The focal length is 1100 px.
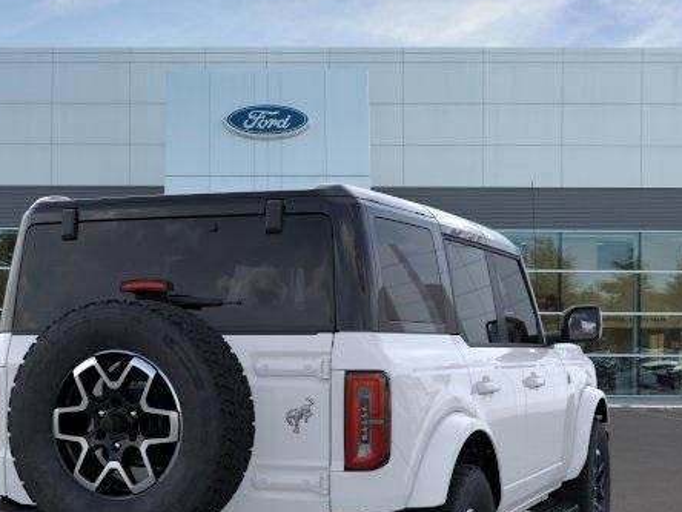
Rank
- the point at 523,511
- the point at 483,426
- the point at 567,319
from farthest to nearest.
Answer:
1. the point at 567,319
2. the point at 523,511
3. the point at 483,426

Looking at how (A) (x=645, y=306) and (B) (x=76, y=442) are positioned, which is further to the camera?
(A) (x=645, y=306)

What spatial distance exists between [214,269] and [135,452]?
811mm

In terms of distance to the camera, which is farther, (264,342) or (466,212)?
(466,212)

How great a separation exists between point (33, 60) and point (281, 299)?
2613 centimetres

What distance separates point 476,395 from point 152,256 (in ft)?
4.92

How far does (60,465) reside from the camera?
3.79 metres

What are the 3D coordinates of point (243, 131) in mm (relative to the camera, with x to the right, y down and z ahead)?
(-2433, -3081, 27542)

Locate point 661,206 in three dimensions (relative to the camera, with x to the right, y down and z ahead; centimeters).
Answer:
(815, -123, 2856)

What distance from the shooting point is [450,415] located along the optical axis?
4.32 m

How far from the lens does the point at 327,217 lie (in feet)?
13.7

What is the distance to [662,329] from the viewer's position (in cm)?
2854

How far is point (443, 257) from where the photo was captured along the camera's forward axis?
4.89 metres

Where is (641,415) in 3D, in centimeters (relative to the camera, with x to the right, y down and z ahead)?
(585, 312, 2151)

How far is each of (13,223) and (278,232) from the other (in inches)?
1012

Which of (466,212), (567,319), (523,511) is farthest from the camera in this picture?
(466,212)

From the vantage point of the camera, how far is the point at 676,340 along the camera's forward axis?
1126 inches

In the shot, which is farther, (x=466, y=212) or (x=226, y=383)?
(x=466, y=212)

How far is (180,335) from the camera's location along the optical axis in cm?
370

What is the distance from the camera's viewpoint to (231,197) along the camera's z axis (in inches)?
167

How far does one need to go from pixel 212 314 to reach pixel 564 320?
10.7ft

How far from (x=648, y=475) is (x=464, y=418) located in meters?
7.93

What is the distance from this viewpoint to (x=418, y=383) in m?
4.07
